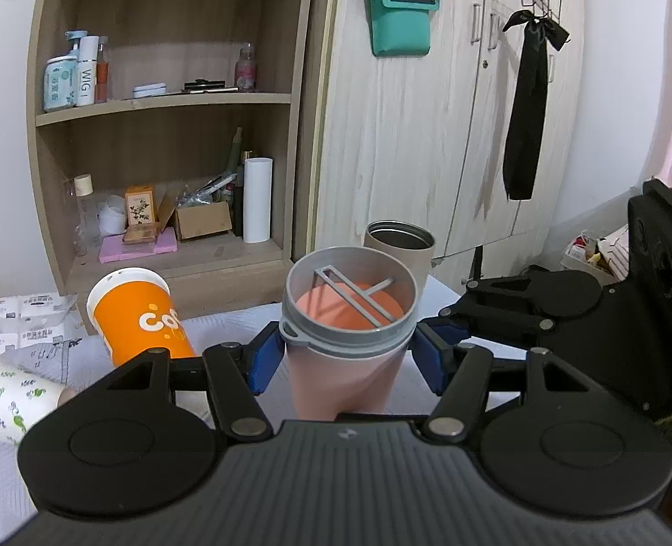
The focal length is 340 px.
From this vantage point, how far off is the wooden shelf at column 160, row 152? In cm, please.

69.5

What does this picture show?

A black gripper holds a pink cup with a grey rim over a table with other cups, in front of wooden shelves and pale cabinet doors.

How far does pixel column 410, row 123 sit from pixel column 159, row 369? In cm, please.

64.9

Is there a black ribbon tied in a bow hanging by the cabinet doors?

Yes, a black ribbon with a bow hangs there.

How big is the depth gap between pixel column 410, row 123 and the orange paper cup at column 138, row 324? In cm, please.

38.1

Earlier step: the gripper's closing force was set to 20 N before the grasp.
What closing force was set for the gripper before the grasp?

20 N

